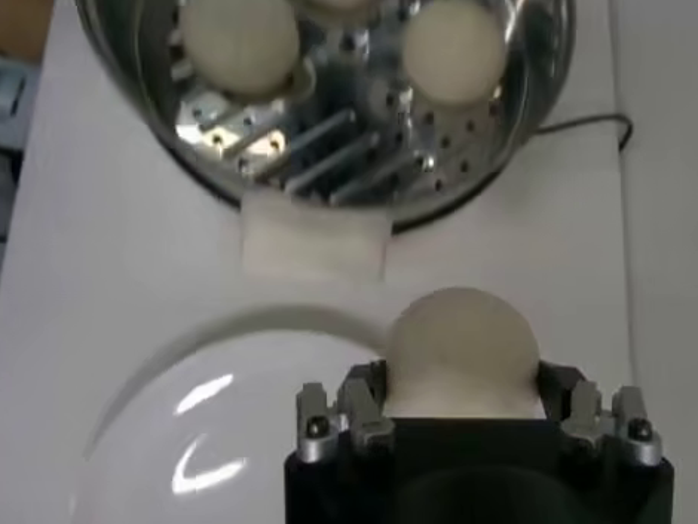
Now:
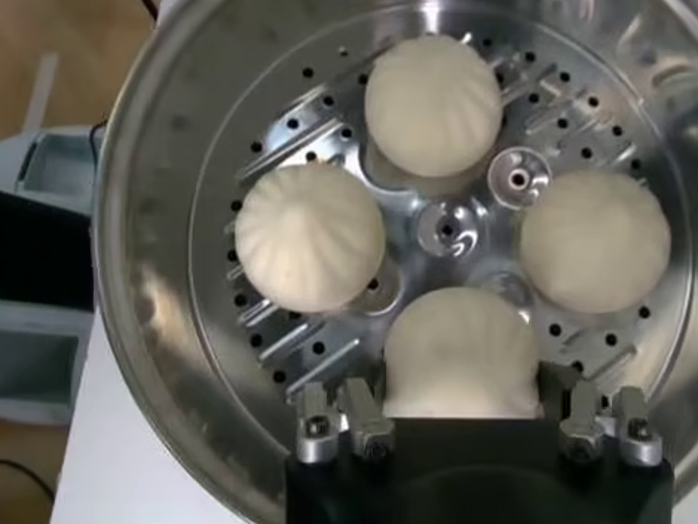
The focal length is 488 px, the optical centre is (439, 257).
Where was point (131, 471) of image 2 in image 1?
[70, 295]
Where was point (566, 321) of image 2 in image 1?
[437, 114]
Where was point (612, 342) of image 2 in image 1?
[471, 128]
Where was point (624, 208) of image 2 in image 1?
[470, 14]
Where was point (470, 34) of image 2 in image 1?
out of view
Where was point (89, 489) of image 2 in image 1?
[29, 310]
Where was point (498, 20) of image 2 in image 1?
out of view
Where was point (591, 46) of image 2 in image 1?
out of view
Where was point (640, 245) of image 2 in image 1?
[481, 40]
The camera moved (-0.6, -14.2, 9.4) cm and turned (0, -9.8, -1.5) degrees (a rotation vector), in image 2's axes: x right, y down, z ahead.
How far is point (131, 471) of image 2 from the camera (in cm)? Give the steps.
In image 1: (70, 295)
Lens distortion: small
Without the rotation = (70, 295) rotated by (0, 9.8, 1.5) degrees = (186, 283)
Disparity in y = 283 - 471 = -188 px
Pixels from centre = 283 - 257 = 26 px
Depth = (focal length × move down - pixels from centre × move ahead) / disparity = (488 × (-14.2) - 26 × 9.4) / (-188) = (-6929.6 - 244.4) / (-188) = -7174 / (-188) = 38.2 cm
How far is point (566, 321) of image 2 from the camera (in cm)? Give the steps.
In image 1: (437, 114)
Lens distortion: small
Without the rotation = (437, 114) rotated by (0, 9.8, 1.5) degrees = (525, 113)
Disparity in y = 113 - 321 = -208 px
Pixels from centre = 113 - 257 = -144 px
Depth = (focal length × move down - pixels from centre × move ahead) / disparity = (488 × (-14.2) - (-144) × 9.4) / (-208) = (-6929.6 - (-1353.6)) / (-208) = -5576 / (-208) = 26.8 cm
